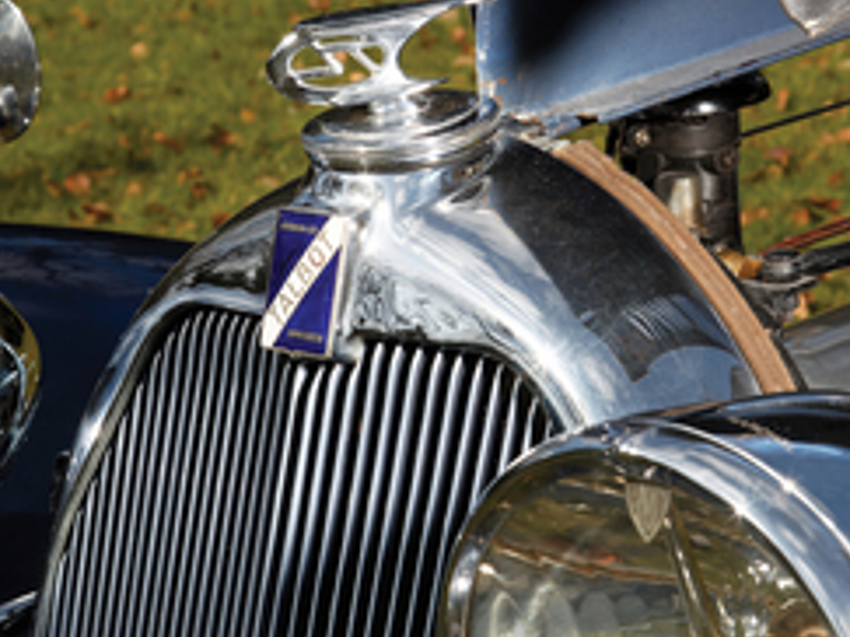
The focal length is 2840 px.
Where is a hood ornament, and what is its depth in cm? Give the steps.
Pixel: (376, 92)
Edge pixels: (278, 47), (484, 141)
Span in the image = √((484 - 278)² + (141 - 47)²) = 226 px
Actual span ≈ 10.4 cm
Depth = focal length · actual span / span in the image = 2840 · 10.4 / 226 = 130.7 cm
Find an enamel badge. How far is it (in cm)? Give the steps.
Pixel: (306, 281)
Edge pixels: (299, 351), (313, 215)
Span in the image = √((313 - 299)² + (351 - 215)²) = 137 px
Actual span ≈ 6.2 cm
Depth = focal length · actual span / span in the image = 2840 · 6.2 / 137 = 128.5 cm
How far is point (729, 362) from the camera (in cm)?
131.1
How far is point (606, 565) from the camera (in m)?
1.164
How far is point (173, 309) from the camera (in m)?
1.370
